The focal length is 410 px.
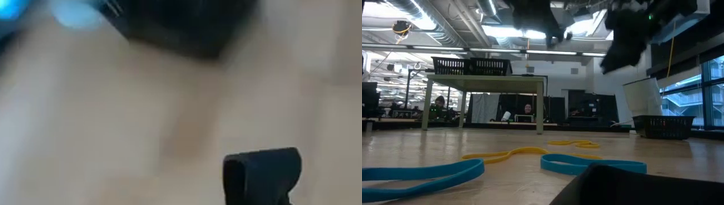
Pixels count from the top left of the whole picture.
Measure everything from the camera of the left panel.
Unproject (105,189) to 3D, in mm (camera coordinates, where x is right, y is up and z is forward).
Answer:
(-65, -76, 357)

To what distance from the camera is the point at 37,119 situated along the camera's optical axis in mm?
440

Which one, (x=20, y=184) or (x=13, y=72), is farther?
(x=13, y=72)

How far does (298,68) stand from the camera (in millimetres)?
375

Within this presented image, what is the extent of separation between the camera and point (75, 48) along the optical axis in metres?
0.494

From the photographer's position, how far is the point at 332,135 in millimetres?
321

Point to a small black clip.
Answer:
(263, 171)

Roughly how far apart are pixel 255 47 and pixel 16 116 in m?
0.262

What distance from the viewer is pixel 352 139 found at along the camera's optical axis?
0.312 meters

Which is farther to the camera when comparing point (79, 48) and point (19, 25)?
point (19, 25)

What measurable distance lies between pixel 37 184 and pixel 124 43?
181 mm

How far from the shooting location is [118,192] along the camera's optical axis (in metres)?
0.350

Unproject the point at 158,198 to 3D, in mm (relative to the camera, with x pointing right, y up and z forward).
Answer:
(-18, -80, 335)

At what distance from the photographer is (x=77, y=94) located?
1.456ft

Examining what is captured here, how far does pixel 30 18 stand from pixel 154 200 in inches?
13.09

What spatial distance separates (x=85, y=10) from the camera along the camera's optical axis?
51.4 centimetres

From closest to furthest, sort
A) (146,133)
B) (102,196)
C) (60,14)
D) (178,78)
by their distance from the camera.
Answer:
(102,196)
(146,133)
(178,78)
(60,14)

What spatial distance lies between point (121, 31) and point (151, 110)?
0.105 metres
